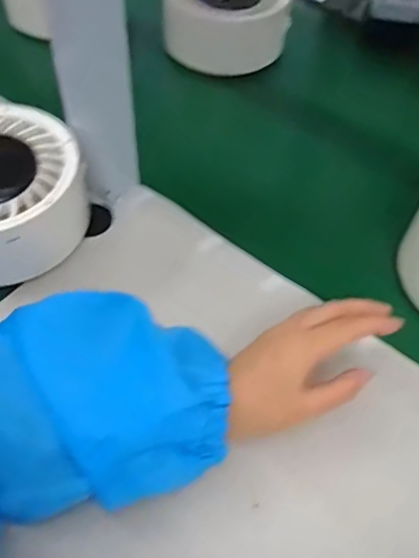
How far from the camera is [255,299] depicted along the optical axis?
1.405 feet

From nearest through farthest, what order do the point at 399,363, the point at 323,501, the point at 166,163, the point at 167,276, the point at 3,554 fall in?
1. the point at 3,554
2. the point at 323,501
3. the point at 399,363
4. the point at 167,276
5. the point at 166,163

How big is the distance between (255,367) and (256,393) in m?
0.017

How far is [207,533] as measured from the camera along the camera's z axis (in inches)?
13.30

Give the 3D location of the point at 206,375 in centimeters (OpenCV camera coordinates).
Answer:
(-0.2, 6.0, 33.7)

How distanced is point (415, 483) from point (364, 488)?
0.034 m

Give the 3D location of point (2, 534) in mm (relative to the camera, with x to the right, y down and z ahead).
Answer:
(-115, 142, 300)

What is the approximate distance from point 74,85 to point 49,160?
6.0 centimetres

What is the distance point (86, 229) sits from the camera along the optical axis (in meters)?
0.457

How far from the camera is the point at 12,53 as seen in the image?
728mm

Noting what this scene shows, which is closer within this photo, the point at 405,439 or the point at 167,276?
the point at 405,439

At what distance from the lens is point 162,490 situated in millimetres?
326

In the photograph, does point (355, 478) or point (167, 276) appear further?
point (167, 276)

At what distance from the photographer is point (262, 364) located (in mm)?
338

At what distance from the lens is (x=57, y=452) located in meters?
0.298

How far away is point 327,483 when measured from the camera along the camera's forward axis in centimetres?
35.9

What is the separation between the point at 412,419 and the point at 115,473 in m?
0.208

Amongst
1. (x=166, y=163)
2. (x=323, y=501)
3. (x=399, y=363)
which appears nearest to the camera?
(x=323, y=501)

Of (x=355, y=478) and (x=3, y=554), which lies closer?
(x=3, y=554)

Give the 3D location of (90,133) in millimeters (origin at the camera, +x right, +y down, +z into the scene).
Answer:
(-97, -118, 434)

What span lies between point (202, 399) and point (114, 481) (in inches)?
2.67

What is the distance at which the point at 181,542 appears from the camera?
13.08 inches

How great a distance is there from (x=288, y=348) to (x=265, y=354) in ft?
0.051
